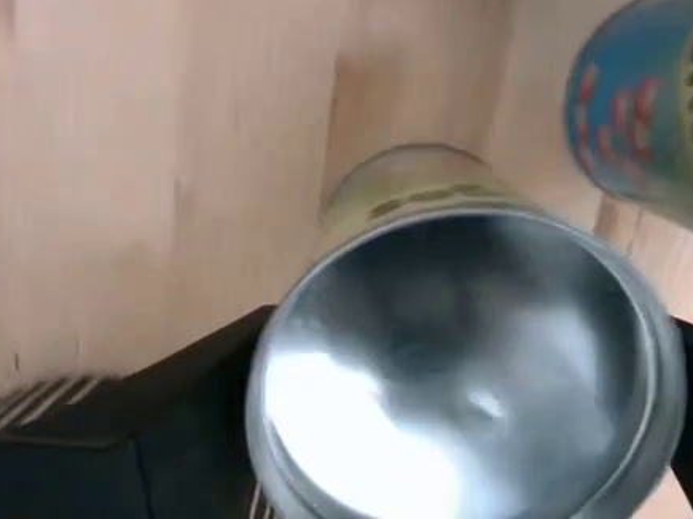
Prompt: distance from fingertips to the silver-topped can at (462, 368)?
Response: approximately 0.9in

